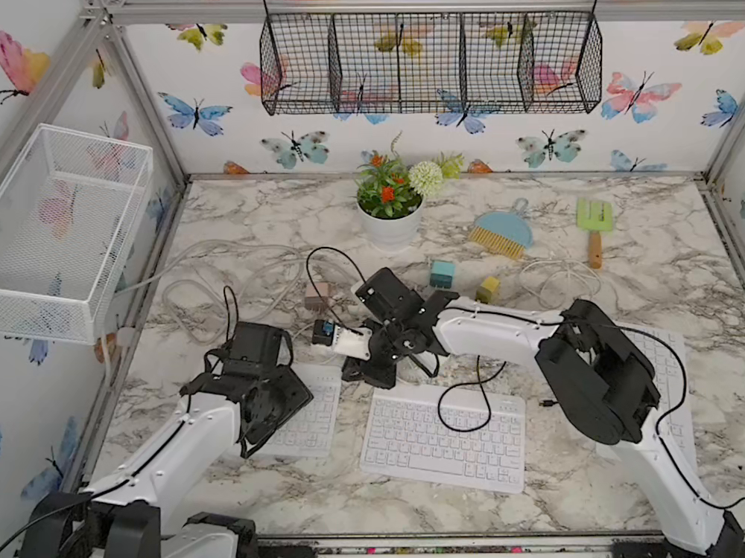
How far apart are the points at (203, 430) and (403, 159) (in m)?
0.60
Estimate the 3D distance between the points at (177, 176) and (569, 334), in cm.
96.5
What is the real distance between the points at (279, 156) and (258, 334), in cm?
61.7
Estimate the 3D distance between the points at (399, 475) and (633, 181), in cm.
79.0
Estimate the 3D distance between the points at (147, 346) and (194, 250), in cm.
21.0
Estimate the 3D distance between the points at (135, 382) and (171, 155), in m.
0.49
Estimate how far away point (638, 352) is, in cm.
60.1
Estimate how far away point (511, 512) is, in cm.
81.1
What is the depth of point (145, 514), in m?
0.43
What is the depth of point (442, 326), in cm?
70.6
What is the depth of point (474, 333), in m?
0.69
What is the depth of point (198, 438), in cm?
54.2
